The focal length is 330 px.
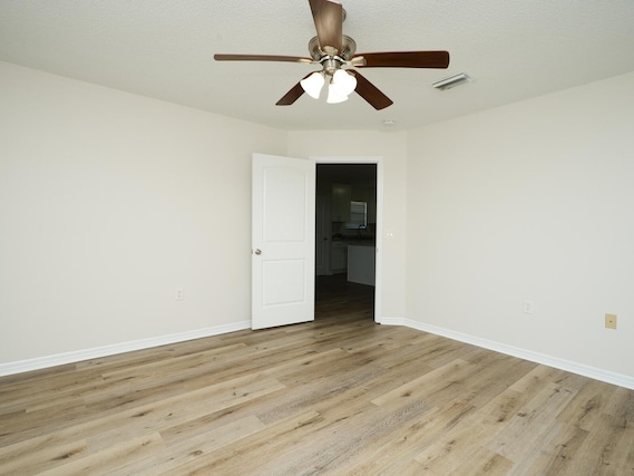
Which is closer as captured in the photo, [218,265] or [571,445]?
[571,445]

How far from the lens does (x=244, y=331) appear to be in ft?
12.8

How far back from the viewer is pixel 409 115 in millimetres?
3573

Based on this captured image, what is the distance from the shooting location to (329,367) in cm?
288

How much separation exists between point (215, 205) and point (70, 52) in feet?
5.74

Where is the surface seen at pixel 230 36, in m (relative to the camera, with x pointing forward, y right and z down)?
(2.22, -0.57, -1.32)

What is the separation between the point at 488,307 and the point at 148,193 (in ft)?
11.8

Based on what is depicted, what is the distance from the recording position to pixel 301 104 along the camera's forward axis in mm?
3344

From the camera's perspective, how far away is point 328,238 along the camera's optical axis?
27.4 feet

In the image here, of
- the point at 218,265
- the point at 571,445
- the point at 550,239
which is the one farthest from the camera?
the point at 218,265

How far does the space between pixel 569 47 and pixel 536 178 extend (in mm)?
1150

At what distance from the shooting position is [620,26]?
192 centimetres

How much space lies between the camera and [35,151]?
112 inches

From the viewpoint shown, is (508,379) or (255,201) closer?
(508,379)

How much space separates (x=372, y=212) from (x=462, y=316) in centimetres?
553

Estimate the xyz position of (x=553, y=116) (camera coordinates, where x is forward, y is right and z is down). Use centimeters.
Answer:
(288, 210, -108)

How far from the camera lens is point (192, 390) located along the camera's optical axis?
2499 mm

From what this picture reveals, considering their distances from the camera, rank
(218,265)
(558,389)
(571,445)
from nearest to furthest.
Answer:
(571,445) → (558,389) → (218,265)

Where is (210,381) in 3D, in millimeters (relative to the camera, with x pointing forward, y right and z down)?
(2636, -826, 1117)

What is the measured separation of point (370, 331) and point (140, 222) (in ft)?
8.89

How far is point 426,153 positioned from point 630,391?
286 cm

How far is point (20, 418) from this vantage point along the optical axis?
217 cm

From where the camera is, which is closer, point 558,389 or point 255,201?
point 558,389
